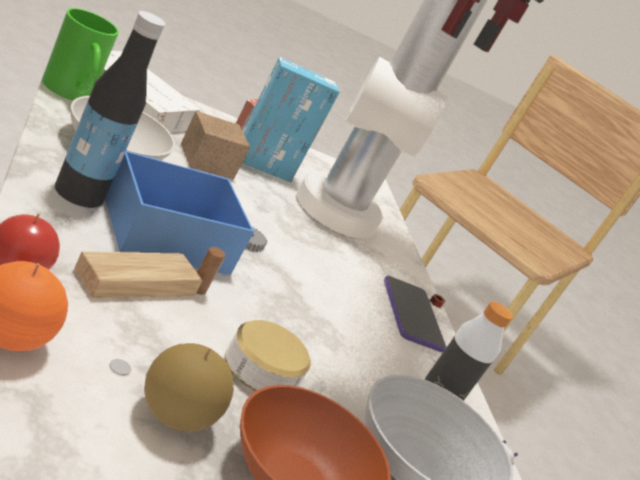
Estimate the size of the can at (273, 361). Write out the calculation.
Real size ≈ 8.3 cm
Opposite edges: (232, 338), (303, 378)
Size in the image = sqrt((303 - 232)^2 + (378 - 338)^2) = 81 px
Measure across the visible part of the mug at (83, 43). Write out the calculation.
Real size ≈ 13.0 cm
Opposite edges: (63, 96), (95, 14)
Size in the image = sqrt((95 - 63)^2 + (96 - 14)^2) = 88 px
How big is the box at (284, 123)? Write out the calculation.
Real size ≈ 17.1 cm
Opposite edges: (261, 170), (311, 71)
Size in the image = sqrt((311 - 261)^2 + (170 - 71)^2) = 111 px
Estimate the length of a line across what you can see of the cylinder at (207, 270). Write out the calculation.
Real size ≈ 5.7 cm
Opposite edges: (196, 292), (219, 249)
Size in the image = sqrt((219 - 196)^2 + (292 - 249)^2) = 49 px
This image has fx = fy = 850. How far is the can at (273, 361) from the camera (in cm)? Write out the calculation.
Distance from the camera = focal length * real size / size in the image = 850 * 8.3 / 81 = 87.1 cm
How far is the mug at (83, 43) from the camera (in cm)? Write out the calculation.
Distance from the camera = focal length * real size / size in the image = 850 * 13.0 / 88 = 125.6 cm
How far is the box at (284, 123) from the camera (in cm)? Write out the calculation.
Distance from the camera = focal length * real size / size in the image = 850 * 17.1 / 111 = 130.9 cm
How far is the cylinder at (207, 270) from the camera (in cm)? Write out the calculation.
Distance from the camera = focal length * real size / size in the image = 850 * 5.7 / 49 = 98.9 cm
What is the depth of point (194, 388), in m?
0.711
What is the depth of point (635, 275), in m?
4.067
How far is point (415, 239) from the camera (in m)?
3.107
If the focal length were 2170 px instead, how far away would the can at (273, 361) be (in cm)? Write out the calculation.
Distance from the camera = focal length * real size / size in the image = 2170 * 8.3 / 81 = 222.4 cm
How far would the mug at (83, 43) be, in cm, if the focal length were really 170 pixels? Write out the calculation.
Distance from the camera = focal length * real size / size in the image = 170 * 13.0 / 88 = 25.1 cm
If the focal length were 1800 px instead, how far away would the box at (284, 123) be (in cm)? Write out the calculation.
Distance from the camera = focal length * real size / size in the image = 1800 * 17.1 / 111 = 277.3 cm
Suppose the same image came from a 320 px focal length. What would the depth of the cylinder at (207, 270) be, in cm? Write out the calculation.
Distance from the camera = focal length * real size / size in the image = 320 * 5.7 / 49 = 37.2 cm
